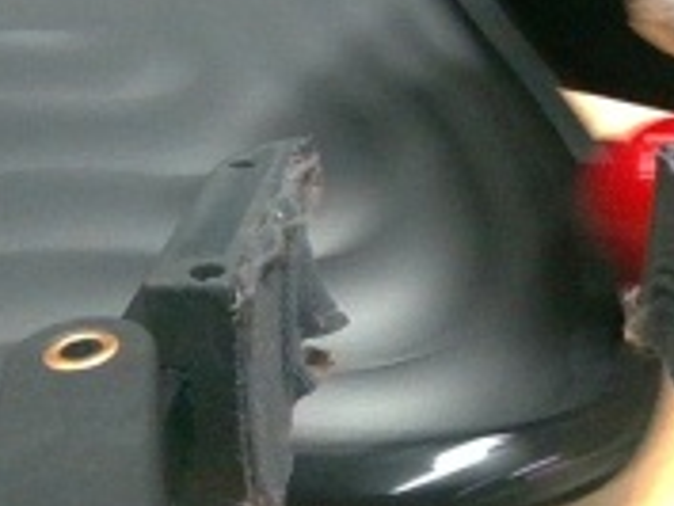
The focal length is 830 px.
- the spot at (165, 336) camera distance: 77 mm
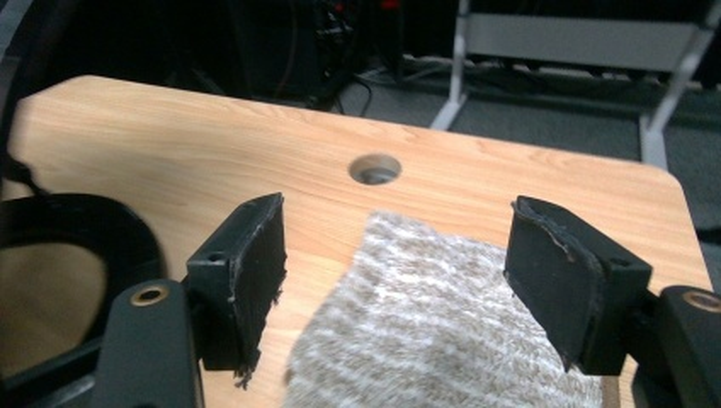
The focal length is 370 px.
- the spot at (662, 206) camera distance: 293 mm
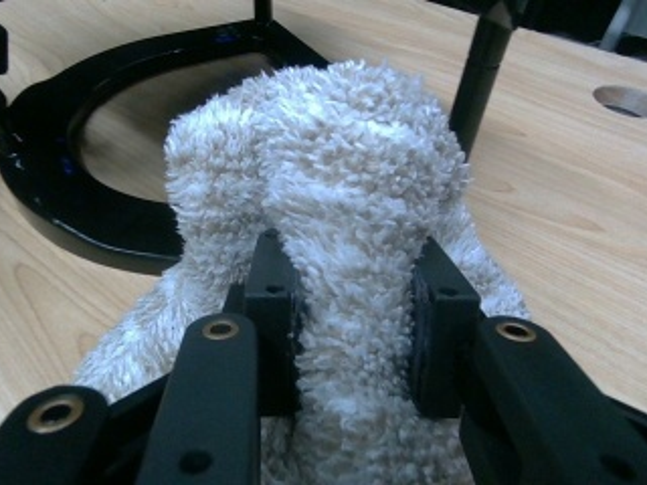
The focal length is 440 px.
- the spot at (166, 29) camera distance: 406 mm
